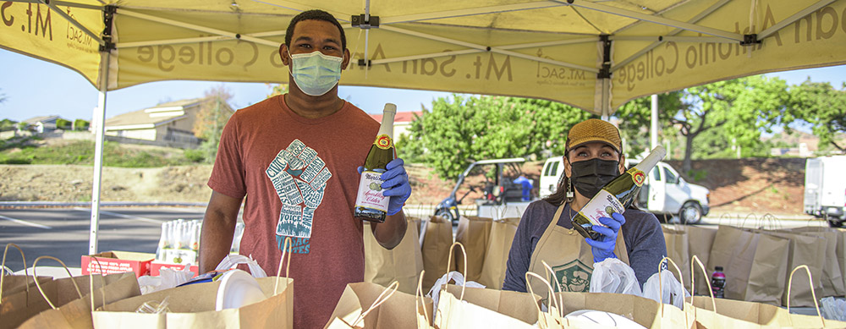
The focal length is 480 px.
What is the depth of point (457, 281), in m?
1.51
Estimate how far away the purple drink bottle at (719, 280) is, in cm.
437.3
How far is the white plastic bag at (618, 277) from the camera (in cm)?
162.0
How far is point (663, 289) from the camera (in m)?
1.55
